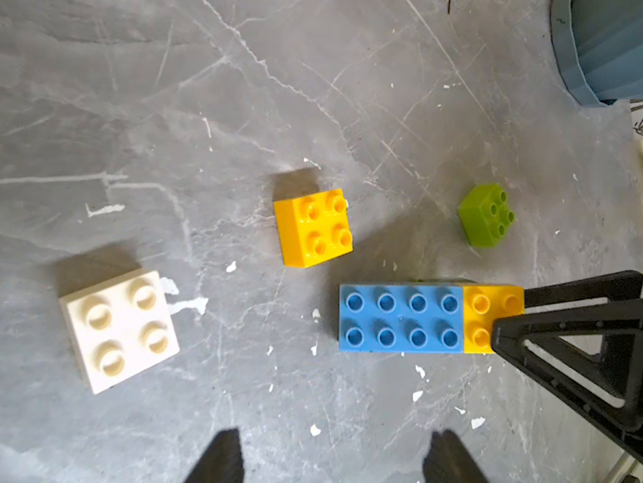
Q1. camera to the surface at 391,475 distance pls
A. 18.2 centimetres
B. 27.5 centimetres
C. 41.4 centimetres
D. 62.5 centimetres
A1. B.

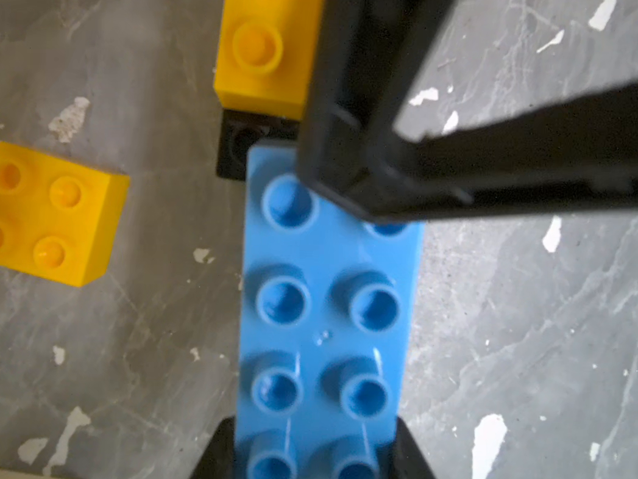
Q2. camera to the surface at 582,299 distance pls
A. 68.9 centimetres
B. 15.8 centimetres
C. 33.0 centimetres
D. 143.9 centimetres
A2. B.

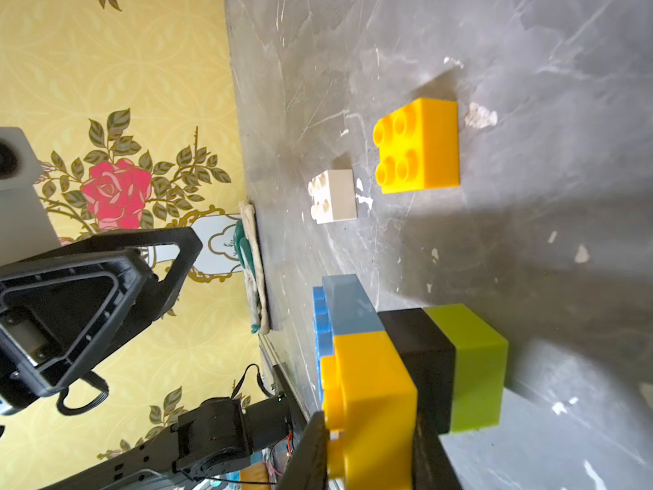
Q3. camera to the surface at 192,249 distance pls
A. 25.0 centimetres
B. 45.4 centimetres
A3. A.

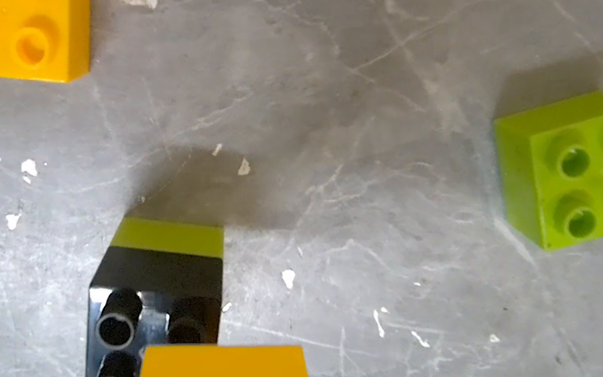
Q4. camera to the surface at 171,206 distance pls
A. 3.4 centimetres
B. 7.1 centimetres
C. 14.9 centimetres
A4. C.

